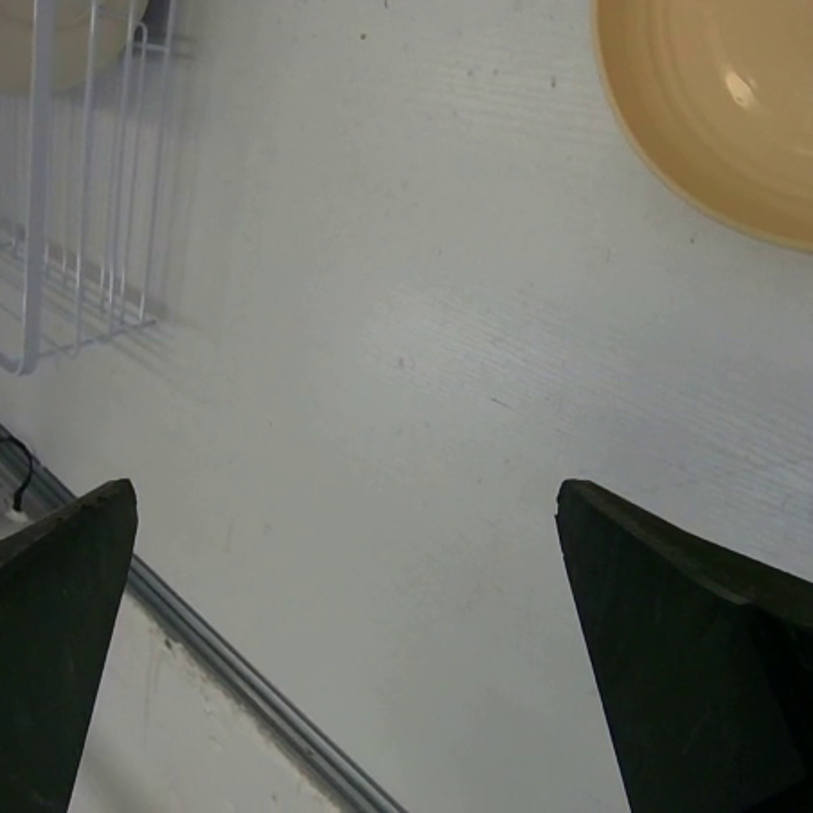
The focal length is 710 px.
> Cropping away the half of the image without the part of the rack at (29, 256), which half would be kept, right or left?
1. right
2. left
2
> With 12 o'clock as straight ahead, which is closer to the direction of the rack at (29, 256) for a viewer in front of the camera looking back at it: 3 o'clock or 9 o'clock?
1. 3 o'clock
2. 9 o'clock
1
